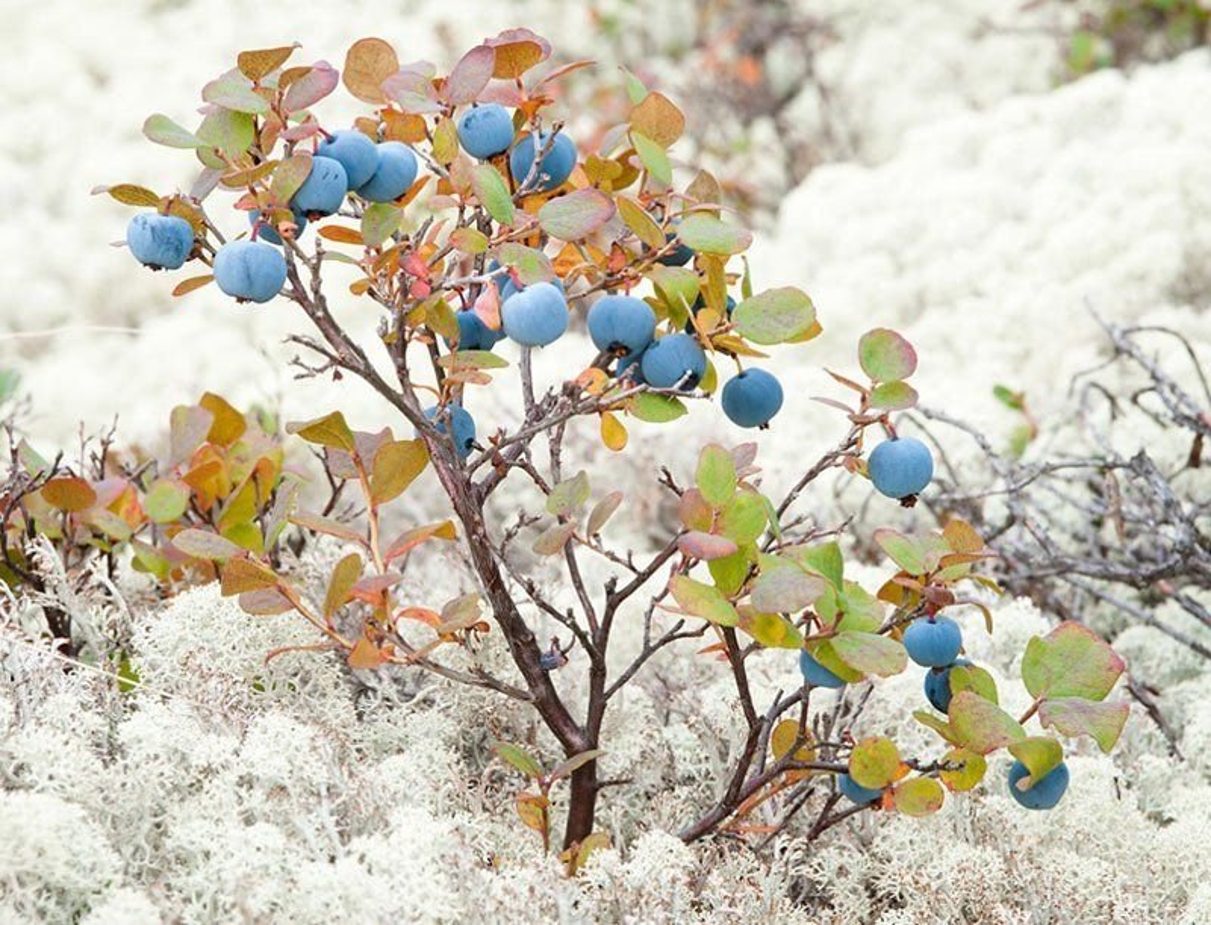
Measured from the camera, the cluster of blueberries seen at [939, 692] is 11.3 inches away.
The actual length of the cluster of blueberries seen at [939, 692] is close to 1.5 inches.
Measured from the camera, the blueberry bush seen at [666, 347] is 10.9 inches away.
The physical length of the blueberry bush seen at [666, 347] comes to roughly 5.8 inches.
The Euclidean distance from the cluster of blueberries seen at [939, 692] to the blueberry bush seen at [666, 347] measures 2.3 inches.
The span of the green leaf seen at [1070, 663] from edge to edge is 0.5 inches.
